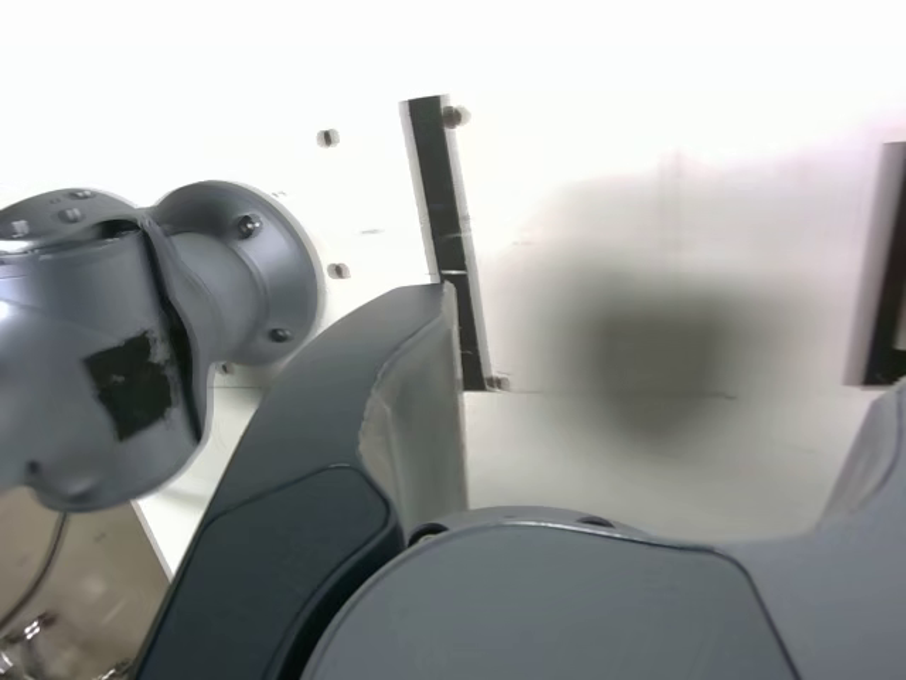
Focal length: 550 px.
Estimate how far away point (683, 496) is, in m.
0.30
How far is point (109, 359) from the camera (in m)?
0.20
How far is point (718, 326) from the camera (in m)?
0.26
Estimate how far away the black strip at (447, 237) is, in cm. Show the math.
True span ≈ 15.0 cm
Opposite edges: (422, 97), (475, 390)
Apparent span = √((475 − 422)² + (390 − 97)²) = 298 px
Depth = focal length × true span ÷ apparent span = 550 × 15.0 ÷ 298 = 27.7 cm
